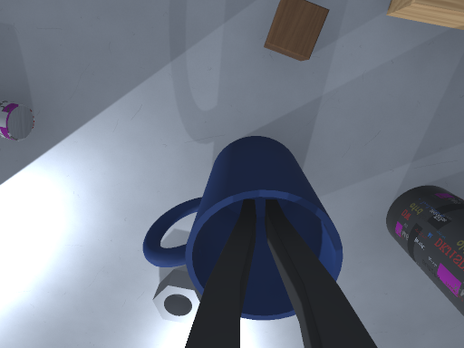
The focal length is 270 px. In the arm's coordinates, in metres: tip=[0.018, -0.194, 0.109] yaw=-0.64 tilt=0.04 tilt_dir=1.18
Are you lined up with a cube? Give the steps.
Cube: at (295, 28)
Where the gripper would land: (255, 170)
Gap right in the image ≈ 0.019 m
Gap up in the image ≈ 0.093 m
Image right, in the arm's axes = (cos(yaw), sin(yaw)) = (cos(-0.64), sin(-0.64)) = (0.802, -0.597)
Image up, in the arm's axes = (-sin(yaw), cos(yaw)) = (0.597, 0.802)
Move = gap right * image right + gap up * image up = 0.019 * (0.802, -0.597) + 0.093 * (0.597, 0.802) = (0.071, 0.063) m
Target = tip + move = (0.018, -0.194) + (0.071, 0.063) = (0.089, -0.131) m
Distance to move = sqrt(0.071^2 + 0.063^2) = 0.095 m
Lined up (within 0.02 m)? 0.095 >= 0.02, so no
